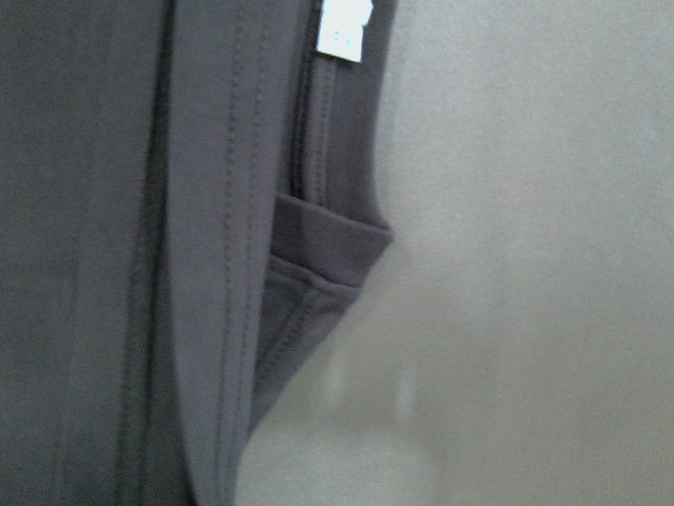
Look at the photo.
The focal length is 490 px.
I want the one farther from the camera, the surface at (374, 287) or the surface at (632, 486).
The surface at (632, 486)
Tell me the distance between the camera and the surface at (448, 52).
About 14.6 cm
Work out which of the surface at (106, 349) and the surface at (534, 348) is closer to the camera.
The surface at (106, 349)
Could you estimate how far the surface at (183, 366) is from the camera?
About 12.3 cm
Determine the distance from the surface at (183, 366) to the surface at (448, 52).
About 11.7 cm
